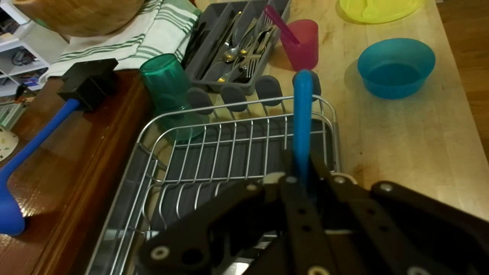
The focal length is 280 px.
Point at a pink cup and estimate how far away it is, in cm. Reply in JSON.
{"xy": [301, 52], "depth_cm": 55.7}
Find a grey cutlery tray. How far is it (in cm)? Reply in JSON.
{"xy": [218, 12], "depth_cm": 80.8}
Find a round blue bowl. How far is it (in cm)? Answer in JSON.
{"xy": [396, 62], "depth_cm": 53.1}
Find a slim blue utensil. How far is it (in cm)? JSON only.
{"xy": [303, 83], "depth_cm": 14.2}
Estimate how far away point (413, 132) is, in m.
0.447
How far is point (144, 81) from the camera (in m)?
0.471
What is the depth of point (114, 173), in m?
0.436
